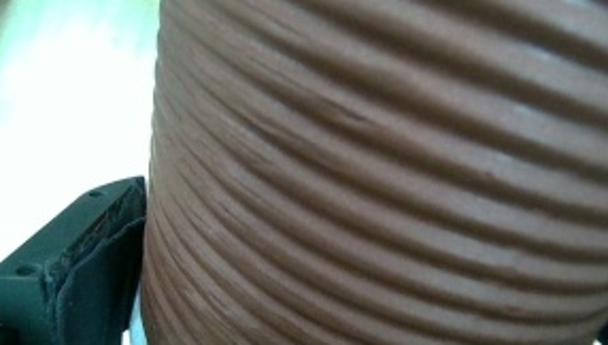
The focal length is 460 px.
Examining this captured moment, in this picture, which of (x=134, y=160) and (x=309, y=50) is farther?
(x=134, y=160)

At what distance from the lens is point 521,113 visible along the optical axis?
44 millimetres

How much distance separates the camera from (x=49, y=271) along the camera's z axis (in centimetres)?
6.2

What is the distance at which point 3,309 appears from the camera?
0.060 metres

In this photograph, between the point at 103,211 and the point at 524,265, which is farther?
the point at 103,211

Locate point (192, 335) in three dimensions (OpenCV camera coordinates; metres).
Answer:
(-0.015, 0.022, 0.062)

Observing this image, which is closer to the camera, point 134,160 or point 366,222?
point 366,222

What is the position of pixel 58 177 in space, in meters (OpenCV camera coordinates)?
(-0.067, 0.001, 0.124)

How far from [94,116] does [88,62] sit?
1.6cm

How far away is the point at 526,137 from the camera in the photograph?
0.145 feet

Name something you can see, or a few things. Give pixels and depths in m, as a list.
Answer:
- ribbed wall (413, 194): 0.046 m

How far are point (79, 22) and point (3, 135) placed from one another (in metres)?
0.038

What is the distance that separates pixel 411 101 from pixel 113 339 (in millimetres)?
65

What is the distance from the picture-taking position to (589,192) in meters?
0.048

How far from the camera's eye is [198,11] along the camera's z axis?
5.2 cm

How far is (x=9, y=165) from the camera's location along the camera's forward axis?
122 mm

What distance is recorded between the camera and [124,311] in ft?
0.265
